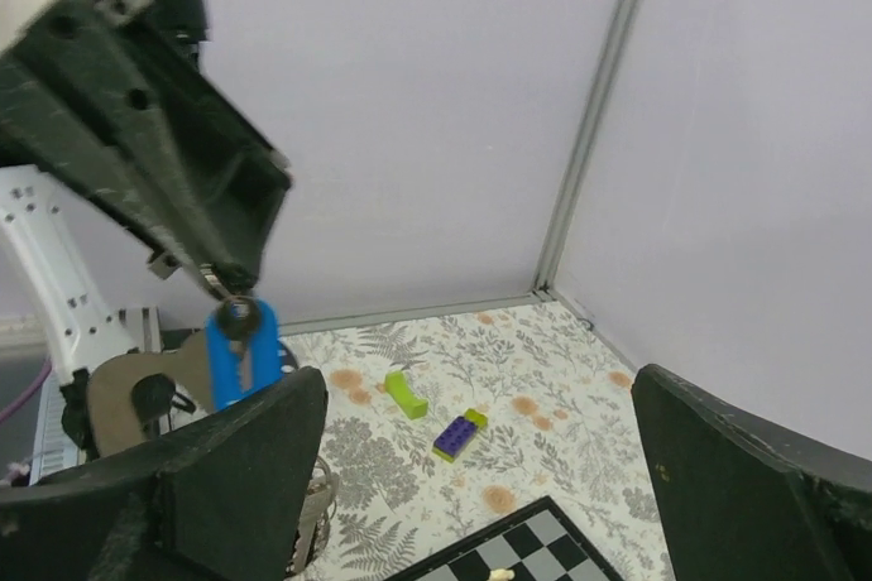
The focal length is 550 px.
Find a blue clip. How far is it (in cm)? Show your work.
Position in the image: (262, 347)
Opposite edges: (209, 358), (278, 350)
Size in the image = √((278 − 209)² + (358 − 350)²) = 69 px
Physical size ≈ 2.2 cm
Depth = focal length × physical size / size in the image = 550 × 2.2 / 69 = 17.5 cm
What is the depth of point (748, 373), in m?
0.80
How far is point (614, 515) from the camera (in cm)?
67.9
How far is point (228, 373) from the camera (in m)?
0.18
